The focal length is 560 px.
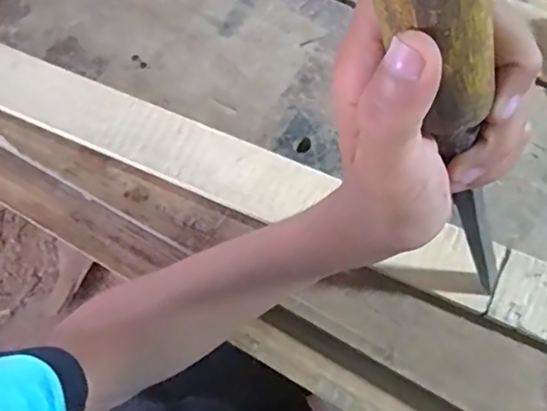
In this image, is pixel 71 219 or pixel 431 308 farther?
pixel 71 219

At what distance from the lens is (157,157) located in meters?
0.356

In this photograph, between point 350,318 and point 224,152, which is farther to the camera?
point 224,152

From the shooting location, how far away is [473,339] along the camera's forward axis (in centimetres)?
29.7

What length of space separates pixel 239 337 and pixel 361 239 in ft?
0.493

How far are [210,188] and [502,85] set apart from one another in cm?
20.7

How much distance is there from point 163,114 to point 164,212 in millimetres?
64

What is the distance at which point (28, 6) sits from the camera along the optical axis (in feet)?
1.401

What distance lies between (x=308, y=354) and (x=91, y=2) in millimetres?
296

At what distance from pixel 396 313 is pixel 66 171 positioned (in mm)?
223

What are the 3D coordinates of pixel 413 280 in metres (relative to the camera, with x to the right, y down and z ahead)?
(0.078, 0.042, 0.306)

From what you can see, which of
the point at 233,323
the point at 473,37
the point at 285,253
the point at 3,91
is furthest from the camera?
the point at 3,91

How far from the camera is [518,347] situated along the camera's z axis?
0.962 feet

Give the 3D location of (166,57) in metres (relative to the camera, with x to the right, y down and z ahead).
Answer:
(-0.073, -0.102, 0.391)

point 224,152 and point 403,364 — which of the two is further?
point 224,152

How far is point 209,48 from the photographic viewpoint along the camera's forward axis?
1.276 feet

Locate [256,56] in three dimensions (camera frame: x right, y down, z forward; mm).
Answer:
(-11, -102, 382)

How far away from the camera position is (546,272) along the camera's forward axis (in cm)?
29.4

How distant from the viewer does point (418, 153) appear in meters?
0.161

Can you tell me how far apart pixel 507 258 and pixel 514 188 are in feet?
0.161

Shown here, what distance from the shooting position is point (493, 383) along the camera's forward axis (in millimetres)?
288

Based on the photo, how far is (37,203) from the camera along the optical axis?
0.386 m

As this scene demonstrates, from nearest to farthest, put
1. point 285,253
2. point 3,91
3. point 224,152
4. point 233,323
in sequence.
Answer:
point 285,253, point 233,323, point 224,152, point 3,91
